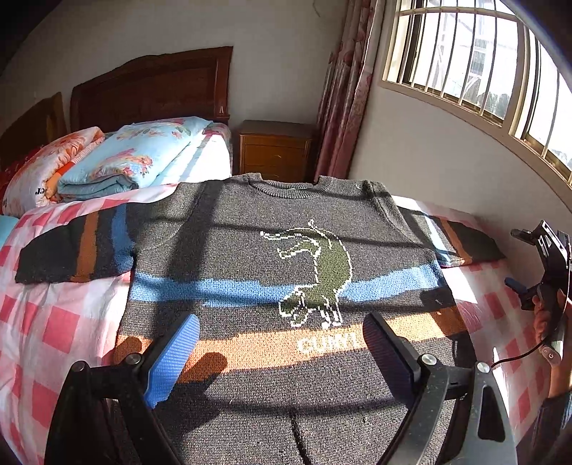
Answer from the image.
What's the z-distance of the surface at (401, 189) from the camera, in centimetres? Roughly 84.6 cm from the viewpoint.
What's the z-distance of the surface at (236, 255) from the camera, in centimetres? Roughly 26.2 cm from the viewpoint.
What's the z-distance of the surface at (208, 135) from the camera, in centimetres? Roughly 111.3 cm from the viewpoint.
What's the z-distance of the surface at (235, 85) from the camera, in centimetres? Roughly 116.1 cm from the viewpoint.
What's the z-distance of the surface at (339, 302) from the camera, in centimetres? Roughly 23.4 cm from the viewpoint.
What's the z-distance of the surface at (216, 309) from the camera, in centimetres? Roughly 21.0 cm from the viewpoint.
